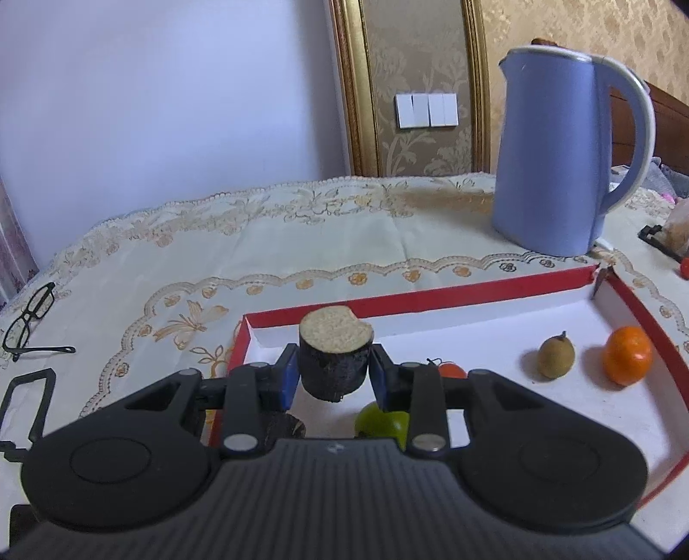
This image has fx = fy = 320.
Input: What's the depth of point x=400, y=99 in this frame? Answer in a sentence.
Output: The distance between the lens and point x=400, y=99 is 717 mm.
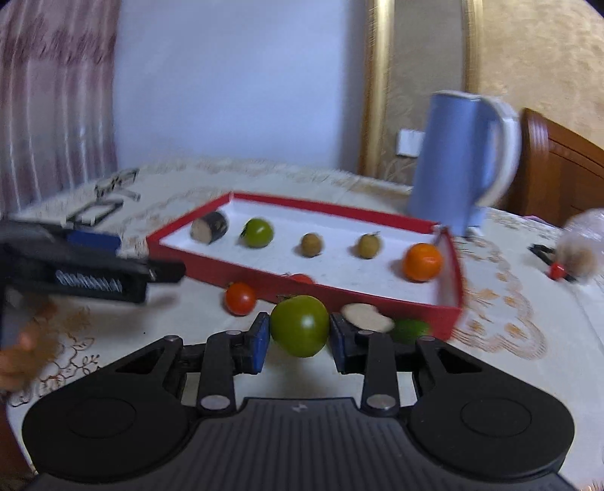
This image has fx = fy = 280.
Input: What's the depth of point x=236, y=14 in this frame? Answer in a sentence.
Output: The distance between the lens and point x=236, y=14 is 838 mm.
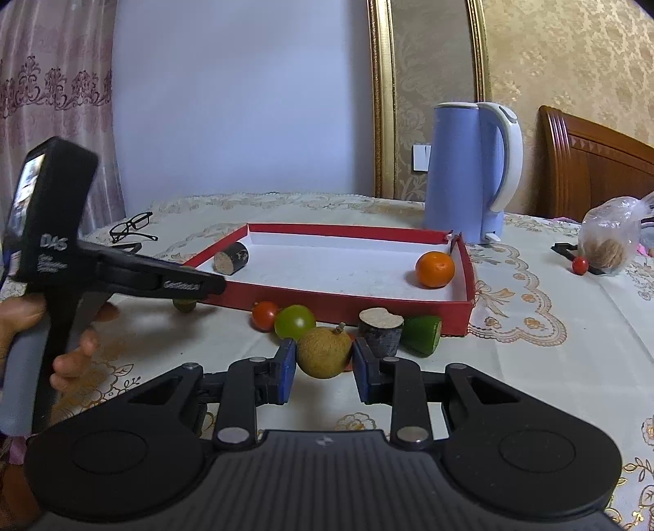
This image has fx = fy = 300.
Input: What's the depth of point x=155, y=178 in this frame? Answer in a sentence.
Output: The distance between the lens and point x=155, y=178 is 1224 mm.
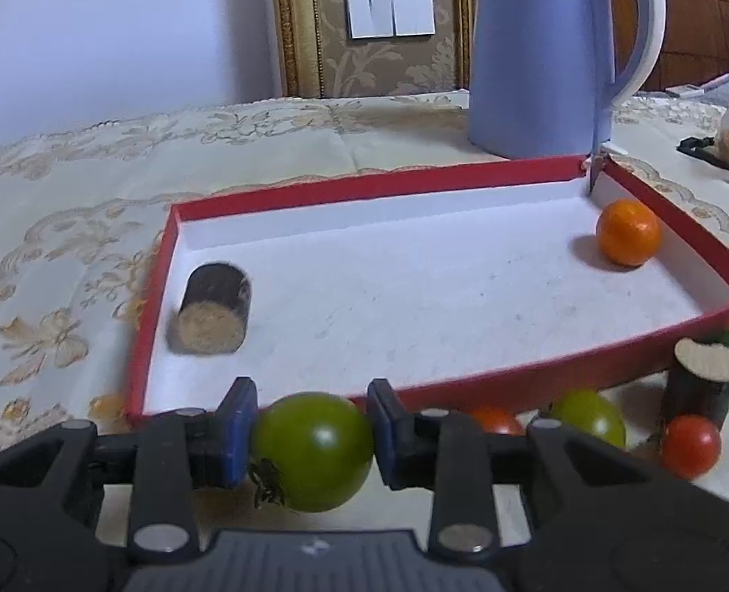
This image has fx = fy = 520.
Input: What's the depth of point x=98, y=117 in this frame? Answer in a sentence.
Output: The distance between the lens and point x=98, y=117 is 872 mm.
